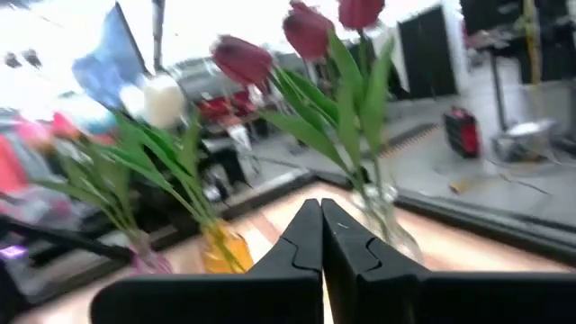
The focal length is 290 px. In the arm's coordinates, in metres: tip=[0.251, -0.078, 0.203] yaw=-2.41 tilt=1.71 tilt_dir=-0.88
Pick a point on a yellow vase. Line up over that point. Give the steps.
Yellow vase: pixel (220, 237)
Going straight down, the gripper lands: below the image
Gap right in the image ≈ -0.139 m
Gap up in the image ≈ 0.249 m
Image right, in the arm's axes = (cos(yaw), sin(yaw)) = (cos(-2.41), sin(-2.41)) = (-0.744, -0.668)
Image up, in the arm's axes = (-sin(yaw), cos(yaw)) = (0.668, -0.744)
Move = gap right * image right + gap up * image up = -0.139 * (-0.744, -0.668) + 0.249 * (0.668, -0.744) = (0.270, -0.092) m
Goal = tip + move = (0.251, -0.078) + (0.270, -0.092) = (0.521, -0.170) m
Distance to move = sqrt(0.270^2 + (-0.092)^2) = 0.285 m
Lined up to begin with (within 0.02 m)? 0.285 >= 0.02, so no
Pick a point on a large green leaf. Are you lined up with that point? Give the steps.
Large green leaf: pixel (373, 109)
Going straight down, the gripper lands: below the image
Gap right in the image ≈ 0.064 m
Gap up in the image ≈ 0.142 m
Image right, in the arm's axes = (cos(yaw), sin(yaw)) = (cos(-2.41), sin(-2.41)) = (-0.744, -0.668)
Image up, in the arm's axes = (-sin(yaw), cos(yaw)) = (0.668, -0.744)
Move = gap right * image right + gap up * image up = 0.064 * (-0.744, -0.668) + 0.142 * (0.668, -0.744) = (0.047, -0.148) m
Goal = tip + move = (0.251, -0.078) + (0.047, -0.148) = (0.298, -0.226) m
Distance to move = sqrt(0.047^2 + (-0.148)^2) = 0.155 m
Lined up (within 0.02 m)? 0.155 >= 0.02, so no
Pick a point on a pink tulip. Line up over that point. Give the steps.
Pink tulip: pixel (243, 59)
Going straight down, the gripper lands: below the image
Gap right in the image ≈ -0.024 m
Gap up in the image ≈ 0.125 m
Image right, in the arm's axes = (cos(yaw), sin(yaw)) = (cos(-2.41), sin(-2.41)) = (-0.744, -0.668)
Image up, in the arm's axes = (-sin(yaw), cos(yaw)) = (0.668, -0.744)
Move = gap right * image right + gap up * image up = -0.024 * (-0.744, -0.668) + 0.125 * (0.668, -0.744) = (0.101, -0.077) m
Goal = tip + move = (0.251, -0.078) + (0.101, -0.077) = (0.352, -0.155) m
Distance to move = sqrt(0.101^2 + (-0.077)^2) = 0.127 m
Lined up to begin with (within 0.02 m)? 0.127 >= 0.02, so no
